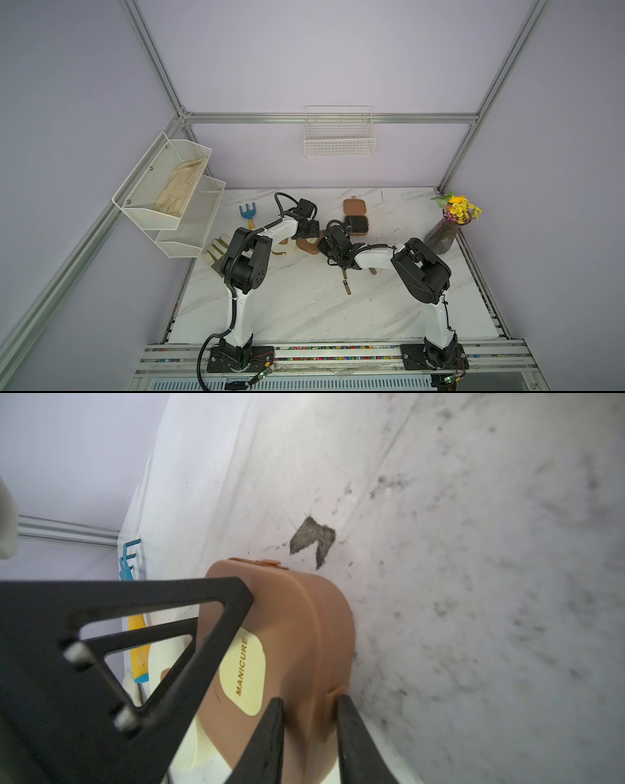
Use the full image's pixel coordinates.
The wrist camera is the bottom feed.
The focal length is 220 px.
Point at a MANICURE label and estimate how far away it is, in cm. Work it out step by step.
Location: (242, 673)
Edges: (238, 707), (246, 630)
Size in the image = sqrt((246 - 238)^2 + (707 - 630)^2) = 77 px
Real size: about 4.0 cm
Depth = focal length * real size / size in the image = 220 * 4.0 / 77 = 11.4 cm
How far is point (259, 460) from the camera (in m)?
0.15
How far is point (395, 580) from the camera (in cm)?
9.1
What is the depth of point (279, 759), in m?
0.08
